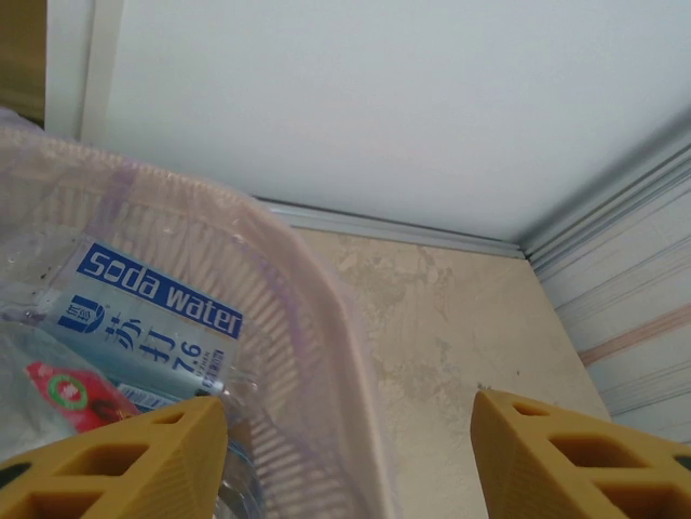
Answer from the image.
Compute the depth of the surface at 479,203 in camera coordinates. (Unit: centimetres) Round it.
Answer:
89
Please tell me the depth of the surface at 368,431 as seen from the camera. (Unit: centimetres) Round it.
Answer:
17
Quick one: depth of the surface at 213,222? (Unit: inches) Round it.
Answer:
8
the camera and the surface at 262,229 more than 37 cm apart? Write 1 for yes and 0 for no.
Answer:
0
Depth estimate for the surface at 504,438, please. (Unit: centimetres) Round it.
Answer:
8
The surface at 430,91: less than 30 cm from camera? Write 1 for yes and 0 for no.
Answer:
0
